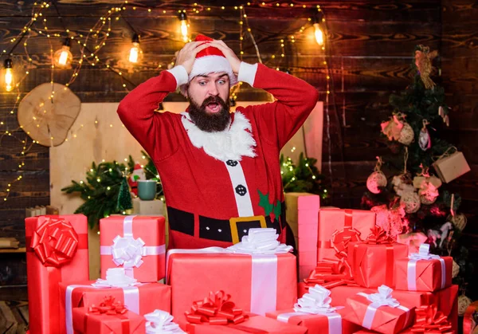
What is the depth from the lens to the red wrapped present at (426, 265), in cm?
352.0
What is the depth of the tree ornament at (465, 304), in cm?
570.5
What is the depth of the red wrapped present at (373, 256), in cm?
358.1
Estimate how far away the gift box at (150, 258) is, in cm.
353.8
